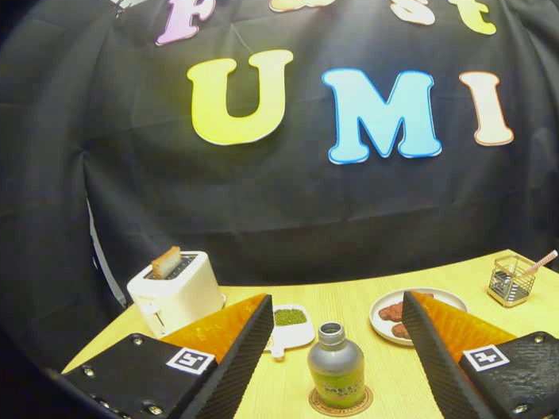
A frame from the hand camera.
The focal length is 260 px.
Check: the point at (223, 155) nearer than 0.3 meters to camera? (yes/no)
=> No
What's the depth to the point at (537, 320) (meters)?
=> 0.268
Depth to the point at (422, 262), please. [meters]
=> 0.682
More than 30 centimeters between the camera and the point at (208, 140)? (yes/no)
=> Yes
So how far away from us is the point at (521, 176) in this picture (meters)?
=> 0.591
